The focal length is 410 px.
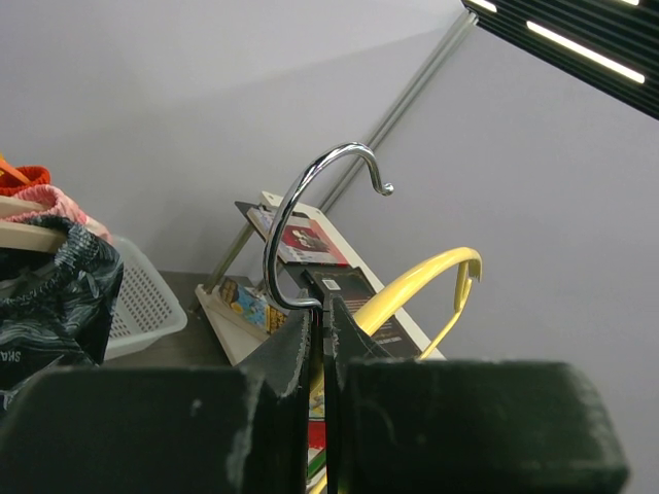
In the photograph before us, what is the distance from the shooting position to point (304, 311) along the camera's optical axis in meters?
0.12

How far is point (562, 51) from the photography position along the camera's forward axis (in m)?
3.27

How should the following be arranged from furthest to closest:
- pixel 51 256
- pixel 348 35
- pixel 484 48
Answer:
pixel 484 48 > pixel 348 35 > pixel 51 256

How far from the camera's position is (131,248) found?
846mm

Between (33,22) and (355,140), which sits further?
(355,140)

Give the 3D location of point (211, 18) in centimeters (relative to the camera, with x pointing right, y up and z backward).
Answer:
(-20.1, 39.1, -67.7)

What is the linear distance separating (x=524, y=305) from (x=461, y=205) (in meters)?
0.27

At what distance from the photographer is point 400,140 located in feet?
3.54

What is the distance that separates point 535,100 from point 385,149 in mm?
380

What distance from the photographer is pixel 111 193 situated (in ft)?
2.61

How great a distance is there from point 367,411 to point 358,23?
0.94 meters

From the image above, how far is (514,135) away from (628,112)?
209 mm

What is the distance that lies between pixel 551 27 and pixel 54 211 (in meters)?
3.81

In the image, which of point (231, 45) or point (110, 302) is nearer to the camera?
point (110, 302)

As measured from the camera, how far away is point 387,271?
3.491ft

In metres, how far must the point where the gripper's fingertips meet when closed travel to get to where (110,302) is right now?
0.28

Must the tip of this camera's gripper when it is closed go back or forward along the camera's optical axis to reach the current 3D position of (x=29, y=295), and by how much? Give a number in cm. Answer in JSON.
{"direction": "forward", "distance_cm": 10.2}

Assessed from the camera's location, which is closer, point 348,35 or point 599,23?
point 348,35

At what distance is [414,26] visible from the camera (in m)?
0.93

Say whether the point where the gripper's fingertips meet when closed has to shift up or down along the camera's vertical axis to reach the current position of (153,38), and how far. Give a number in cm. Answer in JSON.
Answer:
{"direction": "up", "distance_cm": 36.0}

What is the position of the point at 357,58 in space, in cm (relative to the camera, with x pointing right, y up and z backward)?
(6.1, 42.8, -90.1)

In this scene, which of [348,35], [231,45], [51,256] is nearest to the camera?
[51,256]

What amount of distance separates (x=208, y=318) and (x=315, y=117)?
52.5cm

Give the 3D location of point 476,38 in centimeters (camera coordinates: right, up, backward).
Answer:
(35.3, 51.0, -97.0)

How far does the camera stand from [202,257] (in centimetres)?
107.1

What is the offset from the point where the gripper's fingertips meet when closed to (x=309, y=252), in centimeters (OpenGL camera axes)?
(-3.5, 1.2, -58.7)

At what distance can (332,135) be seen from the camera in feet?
3.37
